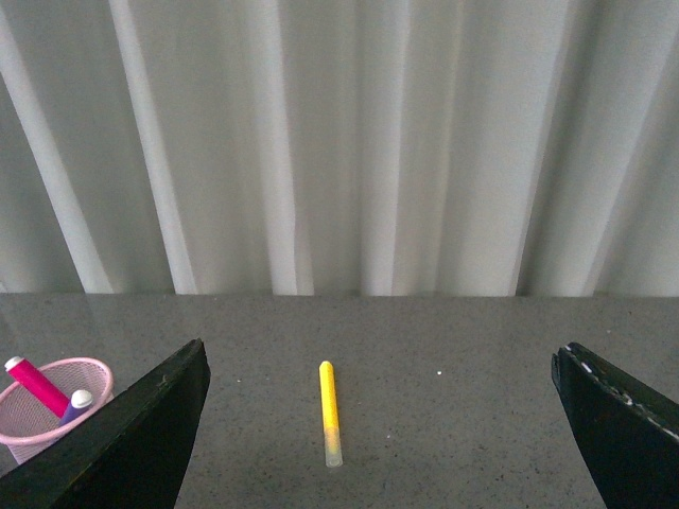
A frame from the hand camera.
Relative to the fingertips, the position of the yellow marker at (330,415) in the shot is lower.
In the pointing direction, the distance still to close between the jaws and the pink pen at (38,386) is 7.3 in.
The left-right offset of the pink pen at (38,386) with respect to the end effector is 10.8 in to the left.
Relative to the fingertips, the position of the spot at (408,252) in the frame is higher.
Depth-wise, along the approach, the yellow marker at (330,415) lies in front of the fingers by 8.6 in.
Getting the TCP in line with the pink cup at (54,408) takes 10.4 in to the left and 9.2 in down.
